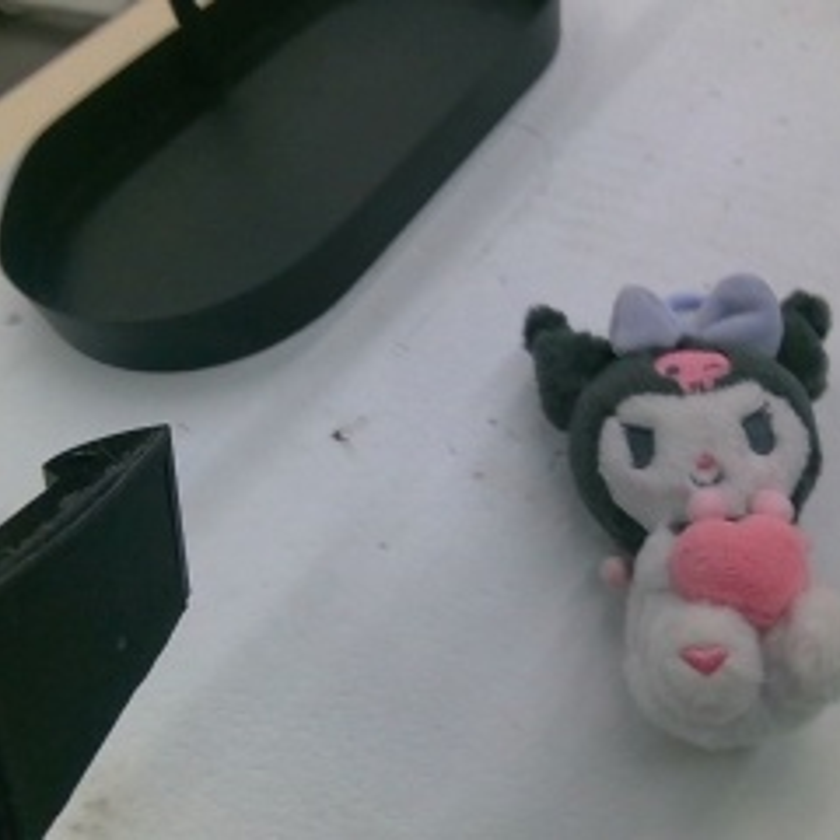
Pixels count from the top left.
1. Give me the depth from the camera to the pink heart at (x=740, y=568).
Around 16 centimeters.
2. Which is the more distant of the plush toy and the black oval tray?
The black oval tray is deeper.
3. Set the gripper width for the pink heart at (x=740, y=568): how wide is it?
3 centimeters or so.
